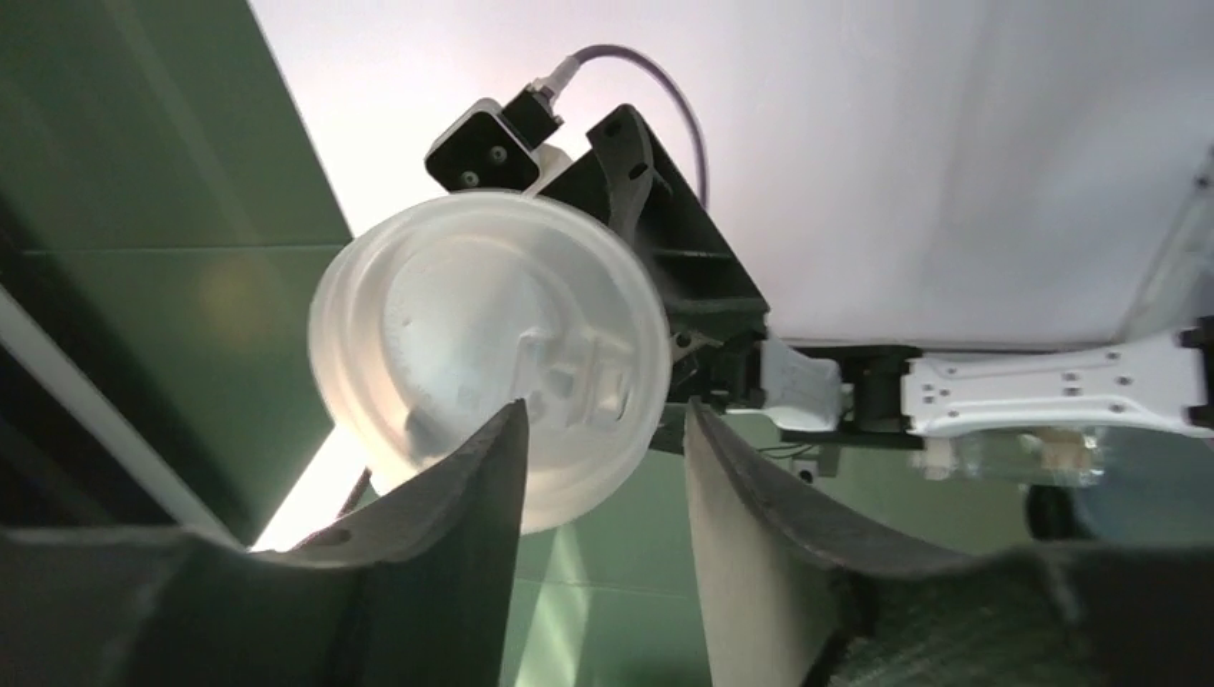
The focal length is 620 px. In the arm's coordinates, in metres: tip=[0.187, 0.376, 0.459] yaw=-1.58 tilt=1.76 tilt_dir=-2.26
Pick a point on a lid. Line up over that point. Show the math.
Lid: at (487, 307)
Spot straight below the gripper: (605, 413)
Error right in the image ≈ 0.006 m, after correcting for the viewing angle (in raw pixels, the point is left of the landing spot)
Error up in the image ≈ -0.024 m, after correcting for the viewing angle (in raw pixels, the point is above the landing spot)
Image right, in the arm's axes = (cos(yaw), sin(yaw)) = (cos(-1.58), sin(-1.58)) = (-0.009, -1.000)
Image up, in the arm's axes = (-sin(yaw), cos(yaw)) = (1.000, -0.009)
Move = error right · image right + error up · image up = 0.006 · (-0.009, -1.000) + (-0.024) · (1.000, -0.009) = (-0.024, -0.006) m
Goal = tip + move = (0.187, 0.376) + (-0.024, -0.006) = (0.163, 0.370) m
Length of the move = √((-0.024)² + (-0.006)²) = 0.025 m
Lined up already (within 0.02 m)? 0.025 ≥ 0.02, so no
